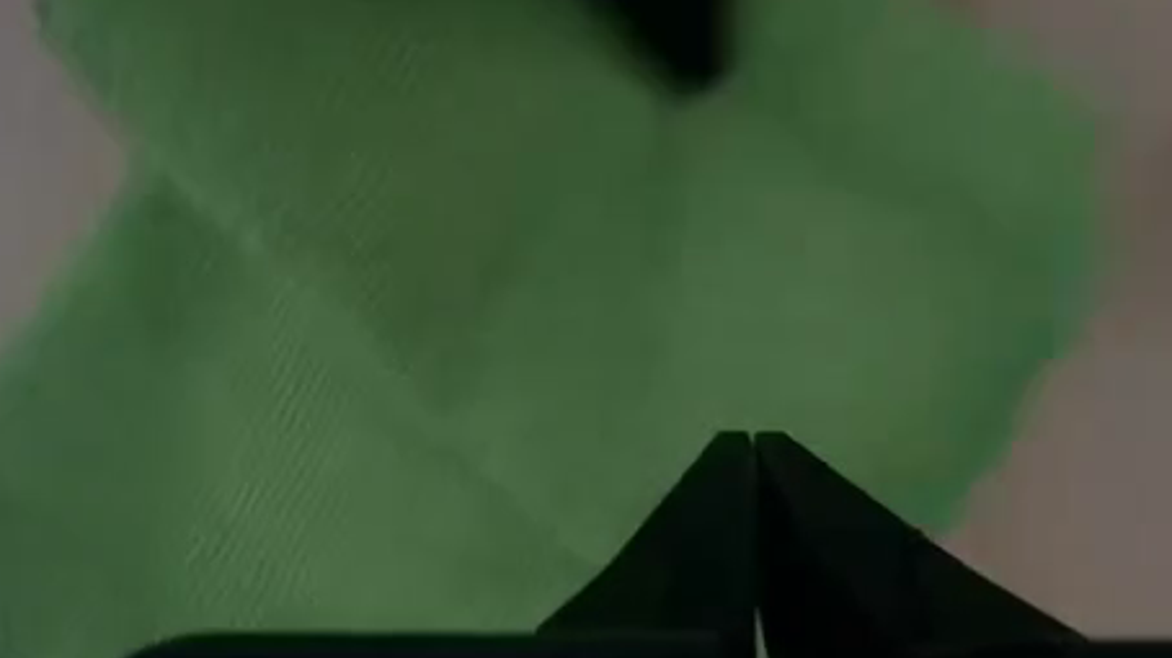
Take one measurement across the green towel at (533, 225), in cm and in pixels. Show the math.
Physical size ≈ 20.1 cm
Edges: (26, 327), (1074, 118)
Size in pixels = √((1074 - 26)² + (327 - 118)²) = 1069 px
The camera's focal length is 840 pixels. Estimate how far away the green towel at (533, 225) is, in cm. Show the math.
Depth = focal length × physical size / size in pixels = 840 × 20.1 / 1069 = 15.8 cm
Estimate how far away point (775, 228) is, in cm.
15.9
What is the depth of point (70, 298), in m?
0.144
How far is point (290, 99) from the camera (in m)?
0.152
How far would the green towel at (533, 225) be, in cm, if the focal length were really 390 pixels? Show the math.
Depth = focal length × physical size / size in pixels = 390 × 20.1 / 1069 = 7.3 cm
